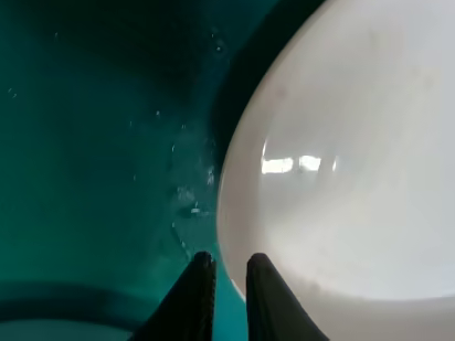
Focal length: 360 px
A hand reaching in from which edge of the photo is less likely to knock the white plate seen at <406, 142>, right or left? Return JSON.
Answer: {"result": "left"}
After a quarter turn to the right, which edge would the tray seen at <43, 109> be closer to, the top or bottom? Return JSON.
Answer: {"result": "top"}
